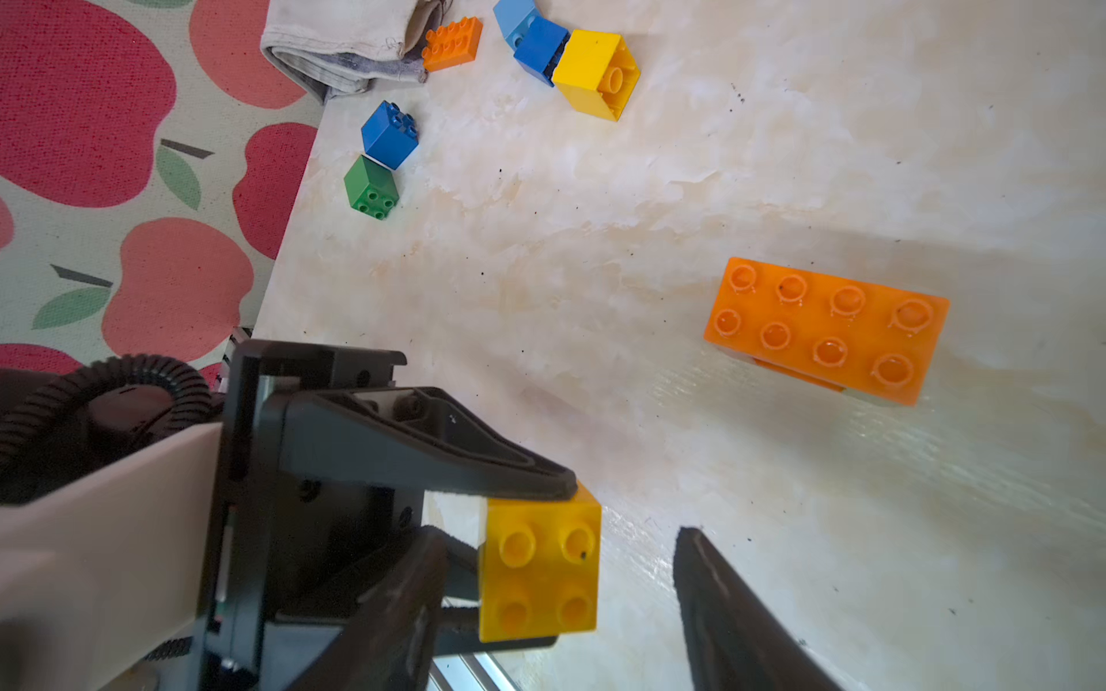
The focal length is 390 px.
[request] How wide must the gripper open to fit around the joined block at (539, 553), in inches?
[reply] 1.2 inches.
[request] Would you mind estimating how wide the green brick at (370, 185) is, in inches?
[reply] 2.3 inches.
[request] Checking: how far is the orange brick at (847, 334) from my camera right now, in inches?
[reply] 5.0 inches.
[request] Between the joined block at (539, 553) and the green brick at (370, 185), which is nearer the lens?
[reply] The joined block.
